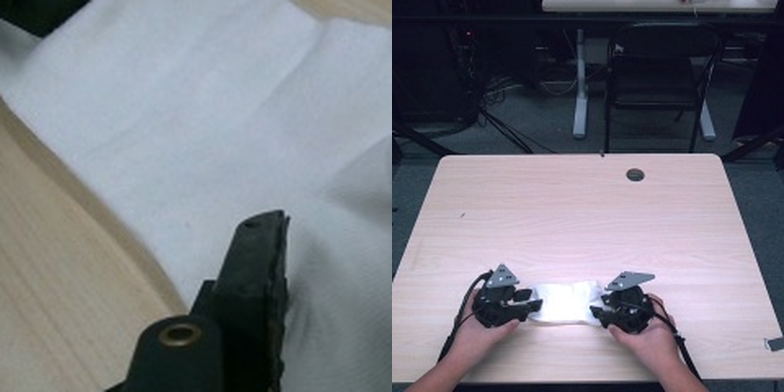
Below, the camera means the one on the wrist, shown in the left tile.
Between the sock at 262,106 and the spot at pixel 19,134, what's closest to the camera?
The sock at 262,106
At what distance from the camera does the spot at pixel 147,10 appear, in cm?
Roughly 17.2 cm
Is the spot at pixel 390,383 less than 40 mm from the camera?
Nope
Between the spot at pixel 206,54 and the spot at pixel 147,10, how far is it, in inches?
Roughly 1.0 in
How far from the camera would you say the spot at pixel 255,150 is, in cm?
Roughly 13.0 cm
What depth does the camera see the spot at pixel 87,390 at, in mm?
Roughly 122 mm
